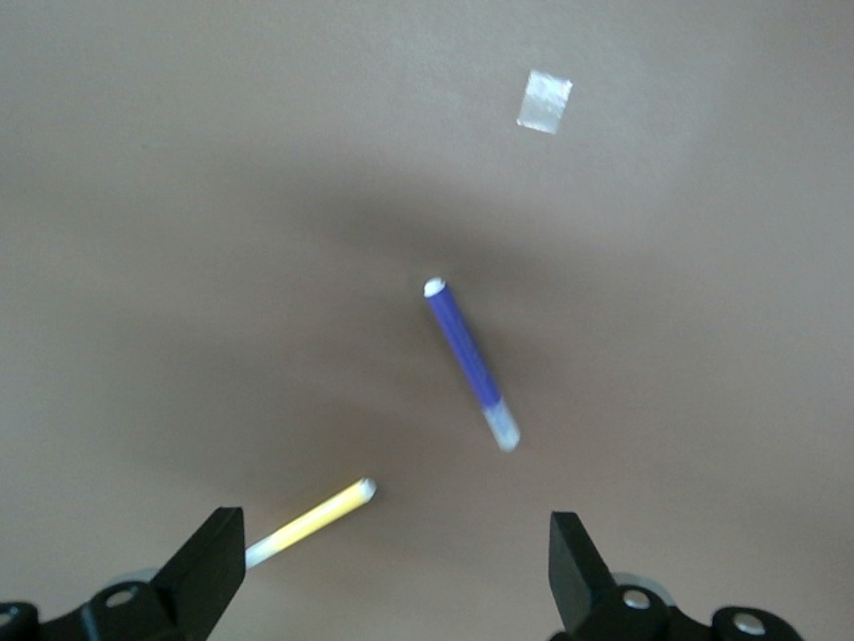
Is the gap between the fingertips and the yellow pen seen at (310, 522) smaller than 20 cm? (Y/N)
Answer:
N
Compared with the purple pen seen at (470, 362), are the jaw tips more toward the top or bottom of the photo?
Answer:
bottom
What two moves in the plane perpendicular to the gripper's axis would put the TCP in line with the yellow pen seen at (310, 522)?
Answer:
8.6 cm left, 11.4 cm down
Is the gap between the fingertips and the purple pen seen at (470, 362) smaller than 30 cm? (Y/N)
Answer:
Y
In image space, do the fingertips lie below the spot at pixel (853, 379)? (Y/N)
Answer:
Y
